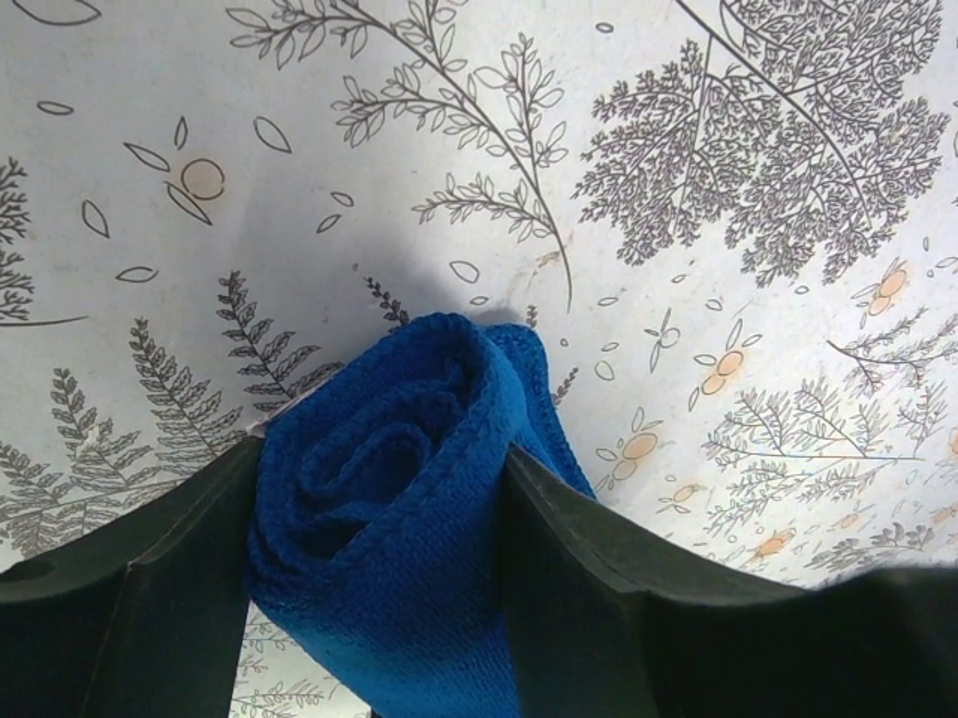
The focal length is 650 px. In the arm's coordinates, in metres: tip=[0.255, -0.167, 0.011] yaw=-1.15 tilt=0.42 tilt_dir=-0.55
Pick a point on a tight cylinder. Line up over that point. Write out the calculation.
Tight cylinder: at (392, 509)
Where the gripper would land: (376, 449)
Error right in the picture: about -0.007 m (measured in the arm's xy plane; from this camera angle, the point appears right of the landing spot)
Error up in the picture: about 0.016 m (measured in the arm's xy plane; from this camera angle, the point appears below the landing spot)
Picture right, in the arm's axes = (cos(yaw), sin(yaw)) = (cos(-1.15), sin(-1.15)) = (0.408, -0.913)
Picture up, in the arm's axes = (-sin(yaw), cos(yaw)) = (0.913, 0.408)
Move = error right * picture right + error up * picture up = -0.007 * (0.408, -0.913) + 0.016 * (0.913, 0.408) = (0.012, 0.013) m
New position = tip + move = (0.255, -0.167) + (0.012, 0.013) = (0.267, -0.154) m
Distance to move = sqrt(0.012^2 + 0.013^2) = 0.018 m
Lined up already (within 0.02 m)? 0.018 < 0.02, so yes
